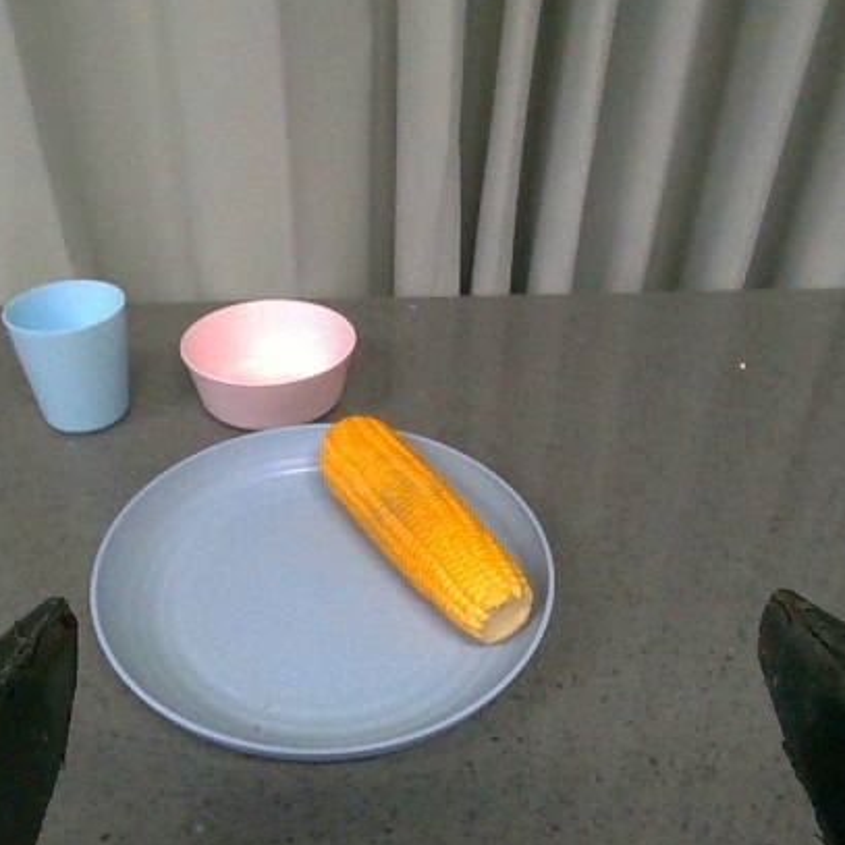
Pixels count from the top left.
- Tell me the distance from the viewpoint to the corn at pixel column 410, row 509.
- 41.7 cm
- Hey, how wide's the corn at pixel column 410, row 509?
- 4.6 cm
